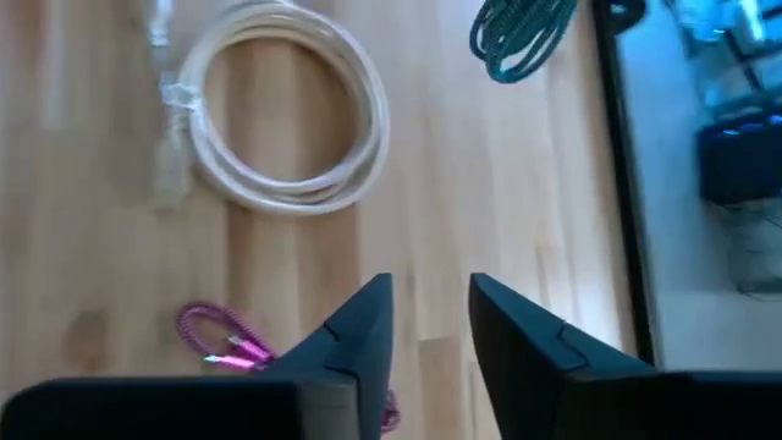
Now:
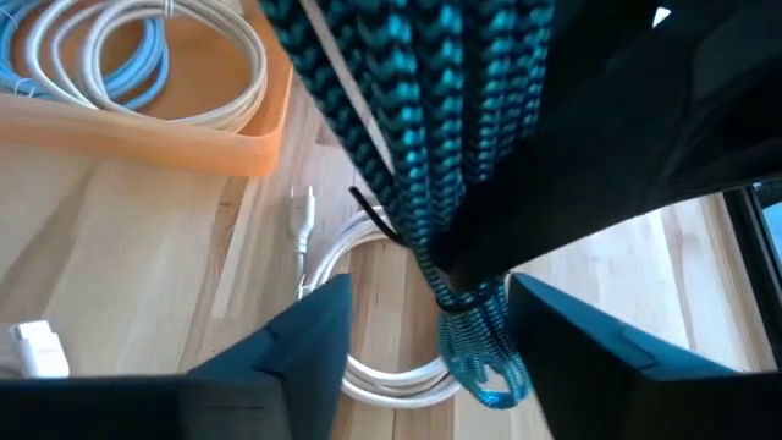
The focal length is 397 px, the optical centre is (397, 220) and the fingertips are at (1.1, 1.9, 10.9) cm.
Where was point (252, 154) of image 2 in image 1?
out of view
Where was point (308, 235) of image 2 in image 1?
[164, 24]
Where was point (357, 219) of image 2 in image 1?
[241, 3]
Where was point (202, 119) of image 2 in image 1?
out of view
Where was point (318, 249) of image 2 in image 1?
[181, 44]
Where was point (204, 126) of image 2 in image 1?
out of view
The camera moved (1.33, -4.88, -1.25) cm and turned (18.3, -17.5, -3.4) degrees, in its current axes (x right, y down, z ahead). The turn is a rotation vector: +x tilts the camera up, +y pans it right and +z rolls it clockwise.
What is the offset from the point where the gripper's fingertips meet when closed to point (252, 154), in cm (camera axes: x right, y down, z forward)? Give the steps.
In image 1: out of view, so can't triangulate
Depth ≈ 28.0 cm
Right of the camera ≈ -10.4 cm
Down from the camera ≈ -4.7 cm
Offset = (right, down, depth) - fingertips = (-10.4, -4.7, 28.0) - (1.1, 1.9, 10.9) = (-11.5, -6.6, 17.1) cm
Would the fingertips close on that exact spot? no
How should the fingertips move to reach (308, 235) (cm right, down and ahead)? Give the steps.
In image 1: (164, 24)
Lens distortion: small
With the camera's turn undone = (164, 24) rotated by (-18.3, 17.5, 3.4) degrees = (326, 170)
Disparity in y = 170 - 235 = -65 px
Pixels from centre = 170 - 220 = -50 px
Depth = (focal length · move down - pixels from centre · move ahead) / disparity = (397 · (-4.88) - (-50) · (-1.25)) / (-65) = (-1937.36 - 62.5) / (-65) = -1999.86 / (-65) = 30.8 cm
Right of the camera = (x - centre x) · depth / focal length = (308 - 397) · 30.8 / 397 = -6.9 cm
Down from the camera = (y - centre y) · depth / focal length = (235 - 220) · 30.8 / 397 = 1.2 cm
Offset = (right, down, depth) - fingertips = (-6.9, 1.2, 30.8) - (1.1, 1.9, 10.9) = (-8.0, -0.7, 19.9) cm
Would the fingertips close on that exact spot? no
